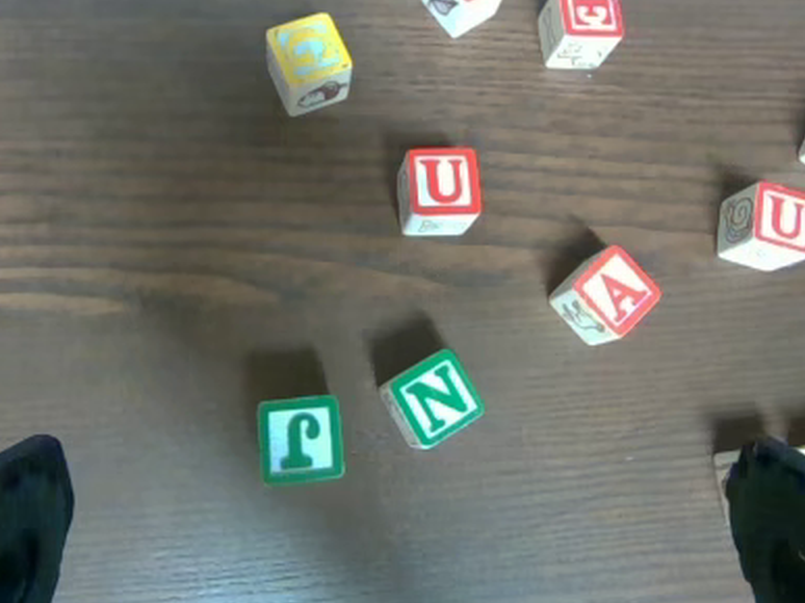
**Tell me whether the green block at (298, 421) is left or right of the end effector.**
left

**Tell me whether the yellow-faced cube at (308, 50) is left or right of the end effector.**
left

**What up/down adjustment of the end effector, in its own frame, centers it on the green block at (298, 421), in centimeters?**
down: 10.0

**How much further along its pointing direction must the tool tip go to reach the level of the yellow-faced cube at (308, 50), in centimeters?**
23.1

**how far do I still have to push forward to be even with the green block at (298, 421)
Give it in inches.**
5.0

